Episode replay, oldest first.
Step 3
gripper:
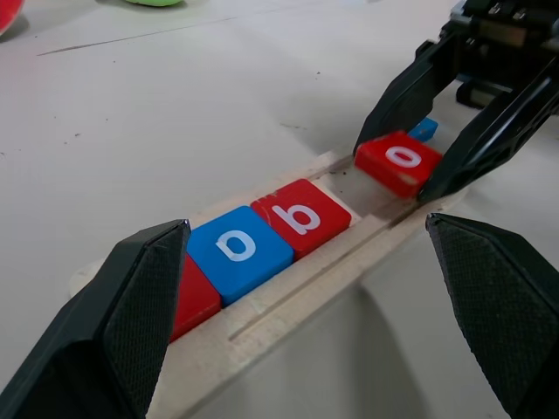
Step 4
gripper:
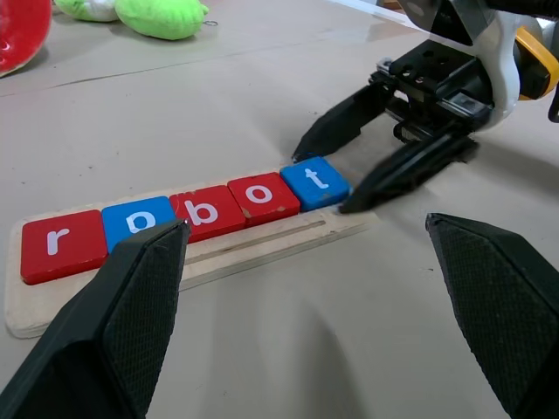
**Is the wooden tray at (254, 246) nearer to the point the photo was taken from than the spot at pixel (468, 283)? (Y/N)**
N

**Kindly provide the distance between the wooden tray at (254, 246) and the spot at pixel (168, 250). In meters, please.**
0.081 metres

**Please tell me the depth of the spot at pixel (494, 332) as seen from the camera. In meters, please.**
Around 0.072 metres.

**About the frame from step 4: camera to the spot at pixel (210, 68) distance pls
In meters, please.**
0.325 metres.

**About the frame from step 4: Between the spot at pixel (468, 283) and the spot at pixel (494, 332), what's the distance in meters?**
They're about 0.013 metres apart.

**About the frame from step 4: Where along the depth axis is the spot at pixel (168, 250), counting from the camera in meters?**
Close to 0.086 metres.

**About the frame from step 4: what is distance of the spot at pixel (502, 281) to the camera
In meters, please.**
It's about 0.070 metres away.

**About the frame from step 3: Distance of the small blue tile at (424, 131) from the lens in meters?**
Looks like 0.194 metres.

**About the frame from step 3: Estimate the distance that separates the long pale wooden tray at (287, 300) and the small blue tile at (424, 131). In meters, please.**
About 0.132 metres apart.

